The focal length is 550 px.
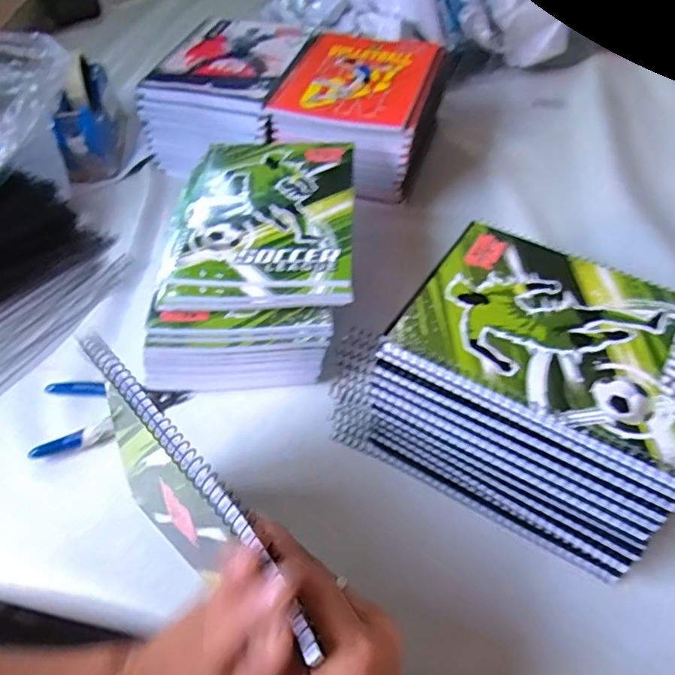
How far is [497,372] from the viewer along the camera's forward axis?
13.48 inches

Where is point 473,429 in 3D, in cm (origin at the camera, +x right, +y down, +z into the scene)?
(8.9, 6.0, 35.6)

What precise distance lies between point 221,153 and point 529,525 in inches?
16.95

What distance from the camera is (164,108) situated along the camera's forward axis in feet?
2.038

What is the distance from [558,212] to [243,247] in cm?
38.3

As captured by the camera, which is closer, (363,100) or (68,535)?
(68,535)

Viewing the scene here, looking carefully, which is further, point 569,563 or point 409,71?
point 409,71

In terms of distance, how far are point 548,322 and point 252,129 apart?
0.392 m

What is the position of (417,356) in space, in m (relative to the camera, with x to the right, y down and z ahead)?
(0.052, 0.012, 0.354)

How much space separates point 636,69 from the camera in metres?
0.820

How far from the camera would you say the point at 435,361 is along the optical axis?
350 mm

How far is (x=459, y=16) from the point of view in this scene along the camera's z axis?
742 millimetres

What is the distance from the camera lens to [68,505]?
1.385 feet

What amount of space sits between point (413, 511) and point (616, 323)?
0.640 feet

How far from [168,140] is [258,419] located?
0.386m

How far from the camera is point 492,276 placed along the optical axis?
1.305 feet

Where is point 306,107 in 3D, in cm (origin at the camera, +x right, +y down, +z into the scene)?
(-3.3, -24.2, 57.8)

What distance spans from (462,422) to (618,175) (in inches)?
18.78

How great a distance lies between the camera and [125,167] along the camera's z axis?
0.698 meters

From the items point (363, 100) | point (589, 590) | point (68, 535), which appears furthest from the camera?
point (363, 100)

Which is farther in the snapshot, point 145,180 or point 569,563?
point 145,180

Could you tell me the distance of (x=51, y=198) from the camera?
2.019 ft

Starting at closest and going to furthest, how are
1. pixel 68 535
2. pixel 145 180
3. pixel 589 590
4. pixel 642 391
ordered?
1. pixel 642 391
2. pixel 589 590
3. pixel 68 535
4. pixel 145 180
